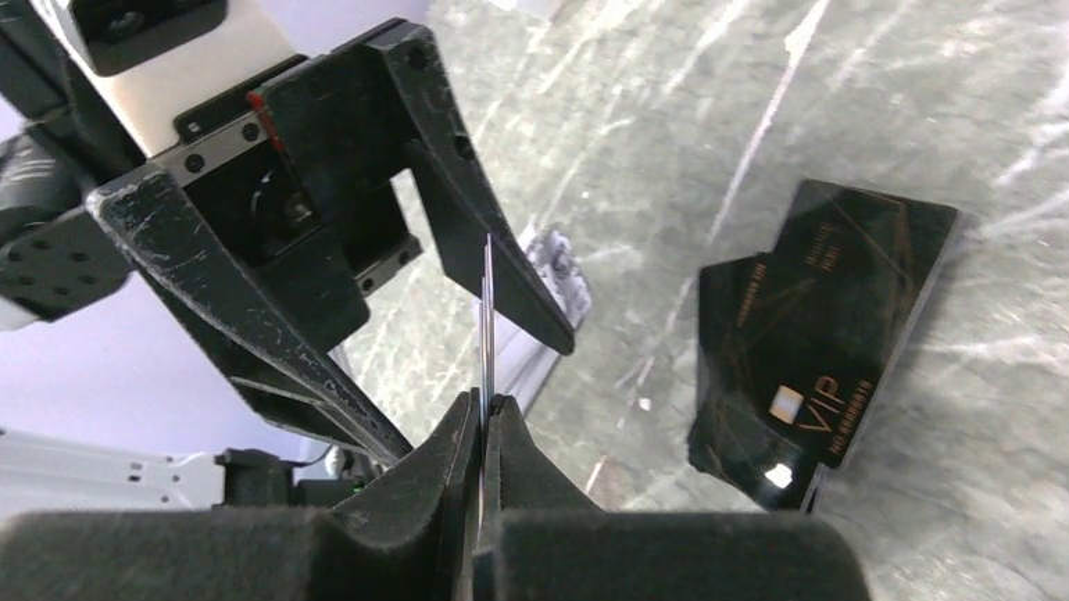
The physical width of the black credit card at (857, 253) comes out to 5.3 cm.
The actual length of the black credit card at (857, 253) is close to 8.4 cm.
